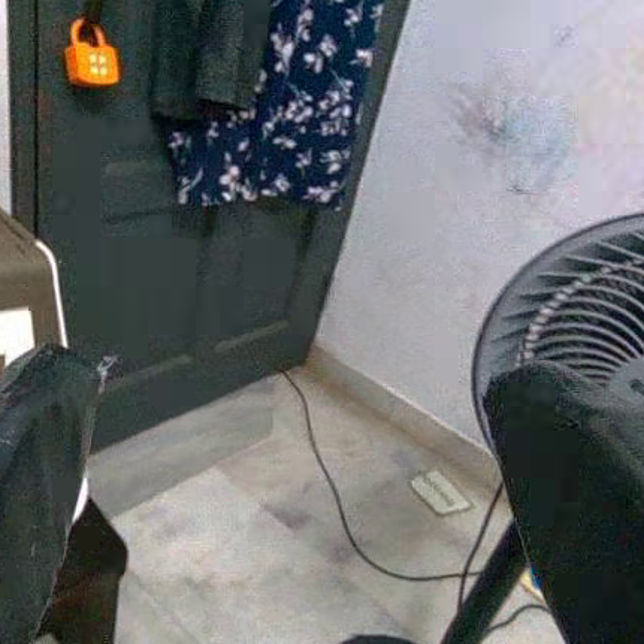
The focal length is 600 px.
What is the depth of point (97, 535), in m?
0.538
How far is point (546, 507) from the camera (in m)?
0.084
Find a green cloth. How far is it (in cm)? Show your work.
Location: (208, 41)
Endpoints: (156, 59), (262, 59)
Span in the image = 262 - 156 = 106 px
Physical span ≈ 15.6 cm
Depth = focal length * physical span / span in the image = 600 * 15.6 / 106 = 88.3 cm
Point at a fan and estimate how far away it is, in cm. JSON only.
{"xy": [617, 305], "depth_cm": 45.4}
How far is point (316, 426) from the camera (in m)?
1.395
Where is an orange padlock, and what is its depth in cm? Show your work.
Location: (91, 63)
Endpoints: (66, 52), (117, 52)
Span in the image = 117 - 66 = 51 px
Physical span ≈ 6.6 cm
Depth = focal length * physical span / span in the image = 600 * 6.6 / 51 = 77.6 cm
